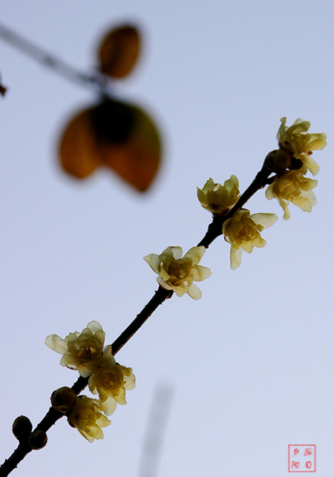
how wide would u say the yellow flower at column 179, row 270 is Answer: Something like 1.0 in.
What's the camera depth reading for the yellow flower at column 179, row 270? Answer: About 10.9 in.
